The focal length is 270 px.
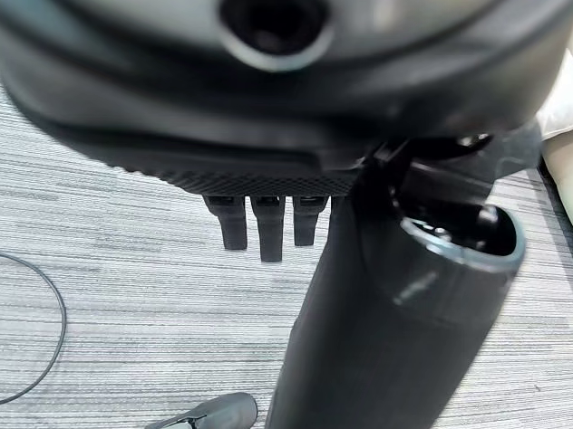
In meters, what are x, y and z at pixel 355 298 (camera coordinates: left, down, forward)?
(-0.017, 0.020, 0.065)

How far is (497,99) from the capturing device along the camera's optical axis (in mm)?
52

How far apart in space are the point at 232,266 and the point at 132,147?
0.605m

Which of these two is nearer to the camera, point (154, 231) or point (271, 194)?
point (271, 194)

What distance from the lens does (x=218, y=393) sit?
20.84 inches

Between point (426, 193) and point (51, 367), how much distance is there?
2.310 ft

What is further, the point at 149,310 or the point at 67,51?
the point at 149,310

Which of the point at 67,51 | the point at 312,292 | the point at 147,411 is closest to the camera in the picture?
the point at 67,51

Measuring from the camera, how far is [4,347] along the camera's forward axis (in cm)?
50.9

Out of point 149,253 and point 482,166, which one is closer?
point 482,166

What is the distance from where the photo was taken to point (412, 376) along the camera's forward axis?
66 mm

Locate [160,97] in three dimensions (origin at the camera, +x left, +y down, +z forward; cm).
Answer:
(2.3, -2.1, 5.2)

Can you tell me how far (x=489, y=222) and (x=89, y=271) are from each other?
706 mm

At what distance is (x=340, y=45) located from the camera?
4.6 cm

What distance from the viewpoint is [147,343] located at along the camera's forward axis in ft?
1.802

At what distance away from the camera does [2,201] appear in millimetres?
614

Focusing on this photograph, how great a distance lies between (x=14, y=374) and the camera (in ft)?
1.620

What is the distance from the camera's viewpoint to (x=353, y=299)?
2.60 inches

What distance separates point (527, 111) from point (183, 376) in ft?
2.095

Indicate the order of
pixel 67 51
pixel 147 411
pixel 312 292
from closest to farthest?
pixel 67 51, pixel 312 292, pixel 147 411

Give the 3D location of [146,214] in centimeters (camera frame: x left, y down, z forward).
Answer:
(32.7, 0.0, 66.0)

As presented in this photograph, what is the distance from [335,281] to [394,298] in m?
0.017

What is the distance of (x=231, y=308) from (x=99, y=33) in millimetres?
613
